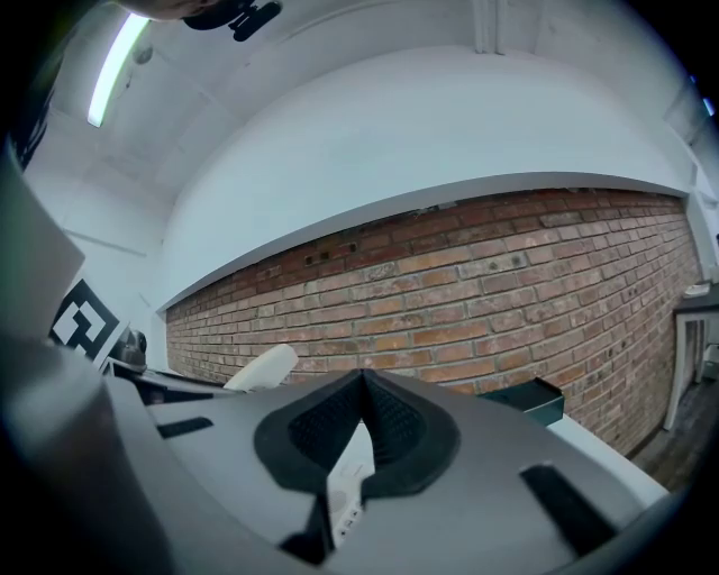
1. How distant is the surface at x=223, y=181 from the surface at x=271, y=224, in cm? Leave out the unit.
92.6
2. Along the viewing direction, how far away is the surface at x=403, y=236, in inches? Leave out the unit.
22.4
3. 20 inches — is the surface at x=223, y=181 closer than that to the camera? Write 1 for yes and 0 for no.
0
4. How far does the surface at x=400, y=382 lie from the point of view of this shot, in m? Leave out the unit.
0.086
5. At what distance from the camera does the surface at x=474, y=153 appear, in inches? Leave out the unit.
15.4
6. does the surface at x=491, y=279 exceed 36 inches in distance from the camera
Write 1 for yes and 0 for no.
0
